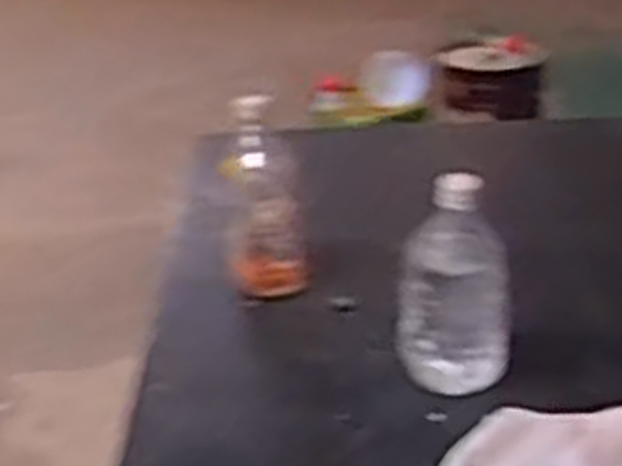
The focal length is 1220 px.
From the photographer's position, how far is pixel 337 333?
1227mm

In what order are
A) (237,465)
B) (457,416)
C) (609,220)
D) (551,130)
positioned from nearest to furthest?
1. (237,465)
2. (457,416)
3. (609,220)
4. (551,130)

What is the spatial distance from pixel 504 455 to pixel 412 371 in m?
0.156

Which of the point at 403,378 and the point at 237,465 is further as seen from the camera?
the point at 403,378

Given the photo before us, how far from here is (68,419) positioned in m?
2.693

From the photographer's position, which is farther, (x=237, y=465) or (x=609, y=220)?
(x=609, y=220)

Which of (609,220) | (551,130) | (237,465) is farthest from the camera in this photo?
(551,130)

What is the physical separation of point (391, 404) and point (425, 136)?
2.066ft

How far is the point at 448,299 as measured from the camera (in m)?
1.078

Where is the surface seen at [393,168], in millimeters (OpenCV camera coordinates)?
(109, -85, 1603)

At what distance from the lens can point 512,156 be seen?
1.596 meters

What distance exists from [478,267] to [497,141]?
2.037ft

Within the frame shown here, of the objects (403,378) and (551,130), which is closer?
(403,378)

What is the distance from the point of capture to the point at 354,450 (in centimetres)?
100.8

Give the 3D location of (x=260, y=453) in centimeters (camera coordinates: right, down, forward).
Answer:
(-4.0, 17.7, 97.8)

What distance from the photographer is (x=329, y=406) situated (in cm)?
108.6

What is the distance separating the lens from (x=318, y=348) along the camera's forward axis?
1.205 metres

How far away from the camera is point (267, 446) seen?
98.6 cm

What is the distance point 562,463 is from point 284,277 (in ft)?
1.346

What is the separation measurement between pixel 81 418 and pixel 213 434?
5.798ft

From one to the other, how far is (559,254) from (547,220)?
8.7 cm

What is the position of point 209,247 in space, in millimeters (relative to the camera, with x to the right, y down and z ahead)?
(-107, 16, 1329)

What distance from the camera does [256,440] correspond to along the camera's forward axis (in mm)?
1001
